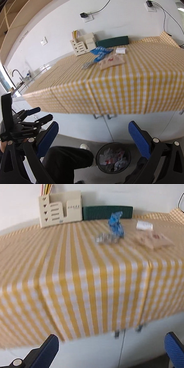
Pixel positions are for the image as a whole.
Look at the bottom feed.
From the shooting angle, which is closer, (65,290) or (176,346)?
(176,346)

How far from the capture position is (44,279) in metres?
0.22

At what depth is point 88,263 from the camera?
0.24 meters

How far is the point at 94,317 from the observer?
0.864 ft

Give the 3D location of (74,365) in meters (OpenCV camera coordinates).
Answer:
(-0.095, 0.391, 0.487)

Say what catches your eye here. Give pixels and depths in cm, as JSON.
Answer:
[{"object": "flat tan paper packet", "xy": [153, 239], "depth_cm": 30.2}, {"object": "crumpled blue wrapper", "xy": [116, 225], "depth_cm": 36.5}, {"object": "dark green ribbed box", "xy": [107, 212], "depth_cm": 61.5}, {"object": "tabletop", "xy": [68, 265], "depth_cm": 24.4}, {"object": "crinkly silver foil scrap", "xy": [105, 239], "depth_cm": 32.0}, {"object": "cream desk organiser", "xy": [60, 209], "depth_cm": 55.9}]

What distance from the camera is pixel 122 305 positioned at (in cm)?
25.7

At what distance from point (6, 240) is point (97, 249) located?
0.51 metres

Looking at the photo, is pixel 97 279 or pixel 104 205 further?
pixel 104 205

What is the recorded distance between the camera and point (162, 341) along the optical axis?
52.4 centimetres

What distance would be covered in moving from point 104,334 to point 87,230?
350 millimetres

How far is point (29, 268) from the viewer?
258 mm

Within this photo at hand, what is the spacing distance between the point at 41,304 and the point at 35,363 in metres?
0.16

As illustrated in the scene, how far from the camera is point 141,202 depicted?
2.250ft

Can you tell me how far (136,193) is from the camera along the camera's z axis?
64.7 cm

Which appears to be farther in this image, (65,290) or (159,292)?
(159,292)

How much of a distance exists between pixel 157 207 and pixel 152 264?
2.342 ft

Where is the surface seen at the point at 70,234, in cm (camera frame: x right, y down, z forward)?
(-7.2, -13.8, 42.1)
